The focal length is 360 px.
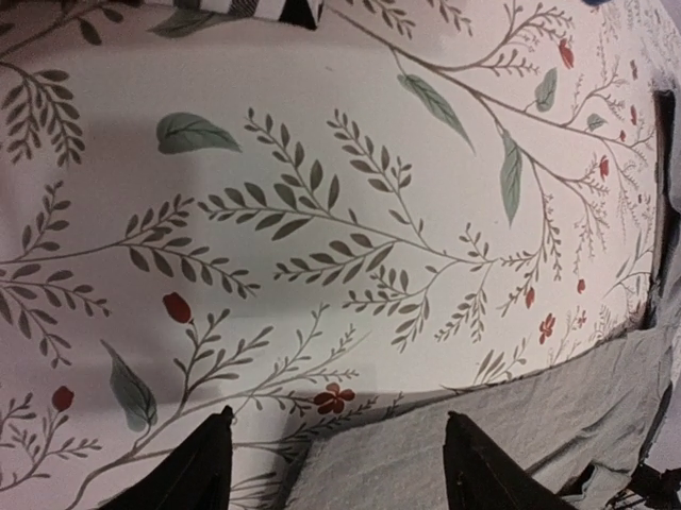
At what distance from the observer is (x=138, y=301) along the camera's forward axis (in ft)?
0.296

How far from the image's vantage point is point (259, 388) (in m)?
0.110

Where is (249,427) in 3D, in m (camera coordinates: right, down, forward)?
(-0.030, 0.060, 0.111)

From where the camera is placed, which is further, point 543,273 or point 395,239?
point 543,273

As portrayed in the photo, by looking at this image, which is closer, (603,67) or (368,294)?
(368,294)

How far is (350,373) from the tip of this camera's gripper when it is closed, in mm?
31

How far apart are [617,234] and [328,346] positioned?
216 millimetres

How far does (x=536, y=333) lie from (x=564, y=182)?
8.0cm

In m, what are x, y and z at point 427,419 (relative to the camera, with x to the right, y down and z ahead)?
(0.039, 0.073, 0.141)

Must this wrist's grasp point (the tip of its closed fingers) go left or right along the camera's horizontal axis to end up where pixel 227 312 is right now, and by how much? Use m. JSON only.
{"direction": "left", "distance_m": 0.032}

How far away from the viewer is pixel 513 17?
0.418 ft

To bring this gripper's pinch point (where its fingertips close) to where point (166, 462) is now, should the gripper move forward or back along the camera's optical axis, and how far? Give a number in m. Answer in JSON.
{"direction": "back", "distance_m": 0.029}

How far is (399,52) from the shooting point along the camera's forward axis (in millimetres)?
109

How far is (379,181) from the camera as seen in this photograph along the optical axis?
11.4 cm

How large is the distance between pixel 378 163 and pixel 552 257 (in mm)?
114

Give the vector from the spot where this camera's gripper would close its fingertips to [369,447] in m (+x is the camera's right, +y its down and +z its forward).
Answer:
(0.013, 0.028, 0.037)

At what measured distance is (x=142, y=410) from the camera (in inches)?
3.73

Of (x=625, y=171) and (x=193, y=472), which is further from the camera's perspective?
(x=625, y=171)

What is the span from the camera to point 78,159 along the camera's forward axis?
0.251ft

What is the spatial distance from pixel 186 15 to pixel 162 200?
5.3cm

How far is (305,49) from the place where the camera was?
0.096m

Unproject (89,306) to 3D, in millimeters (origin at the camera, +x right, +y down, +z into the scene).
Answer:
(-69, 16, 84)

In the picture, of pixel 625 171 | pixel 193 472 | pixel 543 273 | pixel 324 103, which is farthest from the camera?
pixel 625 171

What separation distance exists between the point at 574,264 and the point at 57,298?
232mm

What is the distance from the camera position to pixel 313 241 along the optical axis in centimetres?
10.9

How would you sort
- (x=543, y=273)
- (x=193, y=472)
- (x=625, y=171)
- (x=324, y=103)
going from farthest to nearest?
(x=625, y=171) > (x=543, y=273) > (x=324, y=103) > (x=193, y=472)

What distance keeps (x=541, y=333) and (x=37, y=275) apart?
218 millimetres
